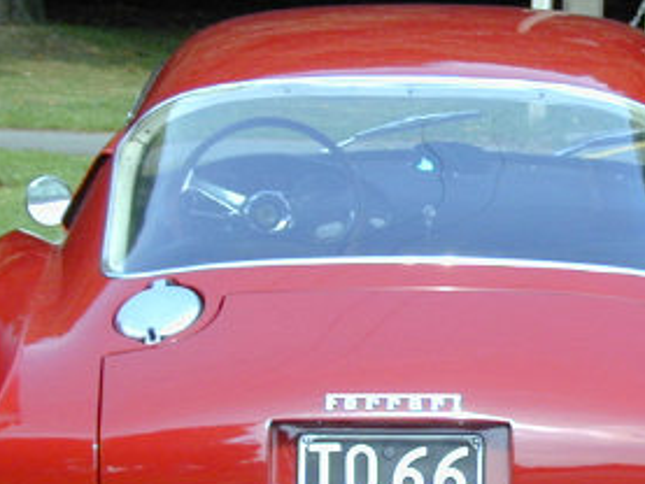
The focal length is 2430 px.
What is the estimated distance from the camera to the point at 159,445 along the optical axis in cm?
446

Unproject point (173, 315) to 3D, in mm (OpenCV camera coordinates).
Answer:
(-290, 143, 4729)

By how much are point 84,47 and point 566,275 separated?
22.9 metres

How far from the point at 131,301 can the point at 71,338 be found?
0.16m

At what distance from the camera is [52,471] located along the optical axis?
451 centimetres

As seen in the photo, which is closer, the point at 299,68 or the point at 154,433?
the point at 154,433

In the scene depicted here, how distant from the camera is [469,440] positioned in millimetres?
4409

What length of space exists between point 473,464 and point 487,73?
1.42 m

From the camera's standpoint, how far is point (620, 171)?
530cm

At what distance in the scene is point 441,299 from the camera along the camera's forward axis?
469cm

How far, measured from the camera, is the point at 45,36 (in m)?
27.4

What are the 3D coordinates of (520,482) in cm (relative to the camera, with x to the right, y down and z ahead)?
(36, 44, 439)

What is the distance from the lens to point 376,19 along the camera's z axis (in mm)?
6159

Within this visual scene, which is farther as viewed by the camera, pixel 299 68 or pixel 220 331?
pixel 299 68

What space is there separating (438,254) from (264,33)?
1273mm

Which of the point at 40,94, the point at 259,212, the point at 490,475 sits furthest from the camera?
the point at 40,94

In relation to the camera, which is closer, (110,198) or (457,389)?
(457,389)

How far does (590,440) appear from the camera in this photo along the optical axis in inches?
174

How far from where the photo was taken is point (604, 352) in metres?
4.58

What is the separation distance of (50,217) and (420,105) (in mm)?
961

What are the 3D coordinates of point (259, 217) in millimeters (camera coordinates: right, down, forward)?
(-135, -52, 5227)

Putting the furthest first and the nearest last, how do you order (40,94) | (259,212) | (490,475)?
1. (40,94)
2. (259,212)
3. (490,475)

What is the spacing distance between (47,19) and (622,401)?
2686 cm
